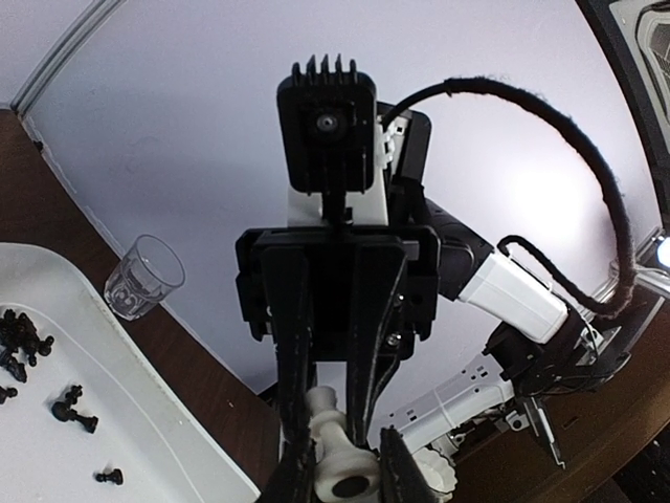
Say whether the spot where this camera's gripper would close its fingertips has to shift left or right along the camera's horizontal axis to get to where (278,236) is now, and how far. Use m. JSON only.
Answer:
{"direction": "left", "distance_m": 0.033}

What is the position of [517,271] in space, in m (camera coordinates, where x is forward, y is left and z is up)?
(0.295, -0.158, -0.009)

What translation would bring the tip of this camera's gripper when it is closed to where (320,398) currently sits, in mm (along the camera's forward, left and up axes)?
(14, 9, 10)

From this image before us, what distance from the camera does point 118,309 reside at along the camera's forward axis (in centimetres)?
38.7

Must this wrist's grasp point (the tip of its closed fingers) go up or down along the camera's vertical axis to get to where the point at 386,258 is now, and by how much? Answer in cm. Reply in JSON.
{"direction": "up", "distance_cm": 5.5}

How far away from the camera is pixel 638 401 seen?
1802 millimetres

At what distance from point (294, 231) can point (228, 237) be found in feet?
1.26

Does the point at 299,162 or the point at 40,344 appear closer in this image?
the point at 299,162

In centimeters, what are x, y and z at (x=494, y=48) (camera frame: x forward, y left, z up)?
(47.8, -25.1, 35.5)

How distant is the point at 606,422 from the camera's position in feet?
6.21

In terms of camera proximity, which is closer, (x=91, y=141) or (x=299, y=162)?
(x=299, y=162)

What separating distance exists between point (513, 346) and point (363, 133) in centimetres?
37.5

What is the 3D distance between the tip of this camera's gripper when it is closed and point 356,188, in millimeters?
105

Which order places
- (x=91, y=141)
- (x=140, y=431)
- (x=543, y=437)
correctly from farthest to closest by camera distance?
(x=543, y=437) > (x=91, y=141) > (x=140, y=431)

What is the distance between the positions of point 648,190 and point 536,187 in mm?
371

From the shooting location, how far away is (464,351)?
0.66 metres

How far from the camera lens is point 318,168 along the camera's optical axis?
5.61 inches

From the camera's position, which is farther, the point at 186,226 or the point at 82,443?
the point at 186,226

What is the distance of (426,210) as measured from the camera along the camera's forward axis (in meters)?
0.25

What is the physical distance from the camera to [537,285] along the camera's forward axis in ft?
1.04

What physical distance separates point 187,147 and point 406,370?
1.815 ft

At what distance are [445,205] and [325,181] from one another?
16.99 inches

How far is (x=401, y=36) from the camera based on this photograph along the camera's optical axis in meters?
0.46

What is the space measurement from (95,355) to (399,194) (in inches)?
12.22

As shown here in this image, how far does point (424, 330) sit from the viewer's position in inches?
7.39

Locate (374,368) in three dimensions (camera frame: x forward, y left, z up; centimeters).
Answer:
(11.4, -1.0, -3.6)

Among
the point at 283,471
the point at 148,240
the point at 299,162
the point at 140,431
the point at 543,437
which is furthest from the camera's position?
the point at 543,437
